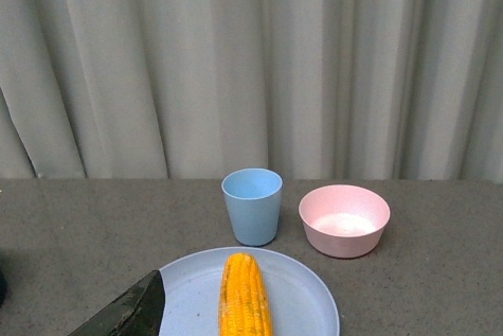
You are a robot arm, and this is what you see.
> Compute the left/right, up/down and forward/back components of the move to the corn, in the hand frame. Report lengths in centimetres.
Approximately 5.2cm left, 23.0cm down and 18.6cm forward.
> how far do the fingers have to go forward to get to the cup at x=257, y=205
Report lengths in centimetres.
I'd say 36.1cm.
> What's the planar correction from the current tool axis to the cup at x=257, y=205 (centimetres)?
You'd move 5.5cm left and 21.0cm down.
